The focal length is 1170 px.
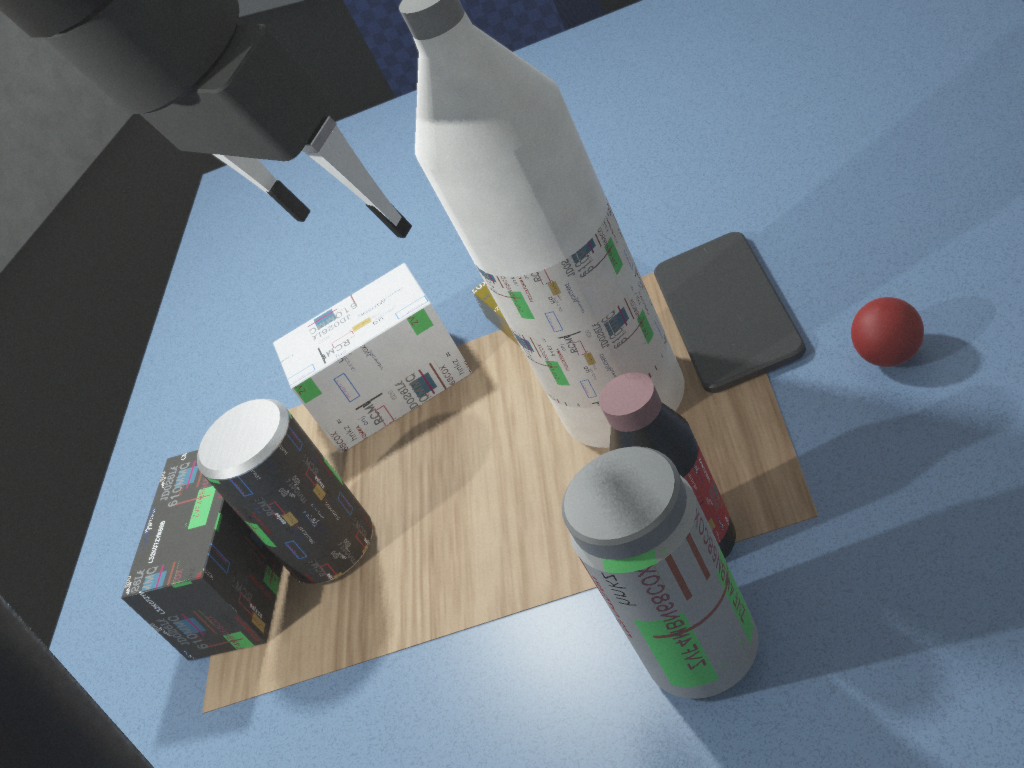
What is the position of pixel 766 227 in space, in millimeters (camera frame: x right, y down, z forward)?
(188, -116, 862)

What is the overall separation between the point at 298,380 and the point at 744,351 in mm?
312

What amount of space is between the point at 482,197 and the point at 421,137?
4.7 centimetres

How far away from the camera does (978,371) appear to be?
2.271 ft

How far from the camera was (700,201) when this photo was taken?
0.916 meters

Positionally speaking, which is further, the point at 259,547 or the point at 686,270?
the point at 686,270

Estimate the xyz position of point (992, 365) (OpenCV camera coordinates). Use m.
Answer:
(0.285, -0.011, 0.691)

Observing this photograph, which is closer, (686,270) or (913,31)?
(686,270)

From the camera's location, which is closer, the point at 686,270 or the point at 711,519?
the point at 711,519

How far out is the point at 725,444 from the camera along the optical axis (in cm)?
73.0

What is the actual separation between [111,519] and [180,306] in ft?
0.882

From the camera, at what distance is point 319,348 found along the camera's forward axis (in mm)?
847

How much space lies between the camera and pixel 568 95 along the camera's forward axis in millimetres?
1115

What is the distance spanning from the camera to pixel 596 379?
72.4 centimetres

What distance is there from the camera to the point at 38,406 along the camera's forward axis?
265.9 centimetres

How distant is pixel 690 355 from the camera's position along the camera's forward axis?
788 millimetres

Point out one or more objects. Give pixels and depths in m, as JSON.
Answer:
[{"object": "bottle", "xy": [534, 218], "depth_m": 0.643}, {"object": "phone", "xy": [728, 312], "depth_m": 0.801}]

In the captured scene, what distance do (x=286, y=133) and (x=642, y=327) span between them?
0.283 meters
